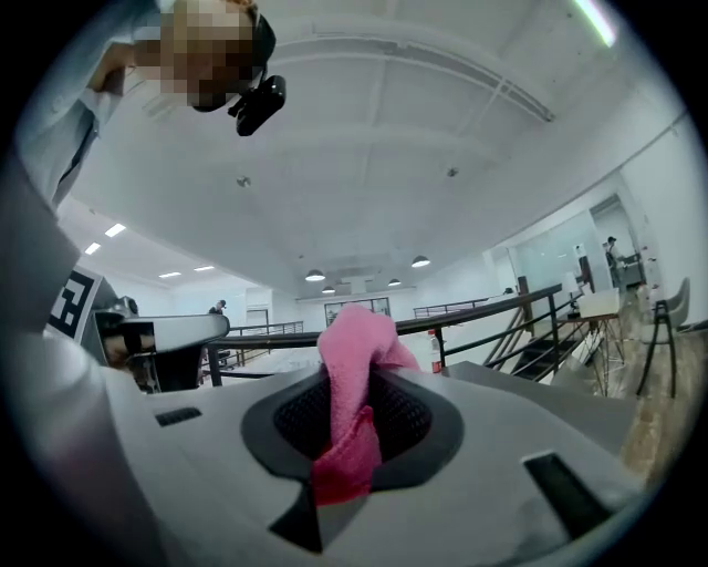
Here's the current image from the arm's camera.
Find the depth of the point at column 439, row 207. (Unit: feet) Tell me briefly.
12.5 feet, roughly.
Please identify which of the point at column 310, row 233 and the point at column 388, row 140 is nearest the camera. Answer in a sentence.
The point at column 388, row 140 is closest.
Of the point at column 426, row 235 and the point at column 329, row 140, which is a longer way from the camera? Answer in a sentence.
The point at column 426, row 235 is deeper.
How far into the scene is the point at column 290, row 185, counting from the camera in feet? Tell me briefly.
Close to 9.1 feet.
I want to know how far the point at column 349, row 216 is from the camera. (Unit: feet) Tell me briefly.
About 13.1 feet from the camera.
